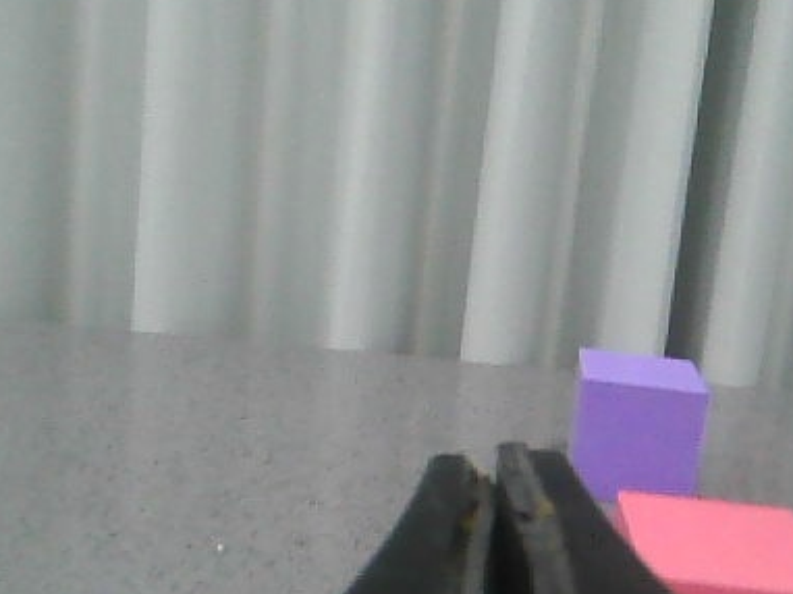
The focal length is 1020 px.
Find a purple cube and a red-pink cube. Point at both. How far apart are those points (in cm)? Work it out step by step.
Purple cube: pixel (640, 416), depth ≈ 48.8 cm
Red-pink cube: pixel (746, 563), depth ≈ 30.3 cm
Difference across the image ≈ 2.1 cm
Depth difference = 48.8 - 30.3 = 18.5 cm
Total distance = sqrt(difference across the image^2 + depth difference^2) = sqrt(2.1^2 + 18.5^2) = 18.6 cm
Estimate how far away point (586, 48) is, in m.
0.71
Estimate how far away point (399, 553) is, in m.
0.09
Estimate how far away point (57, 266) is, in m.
0.74
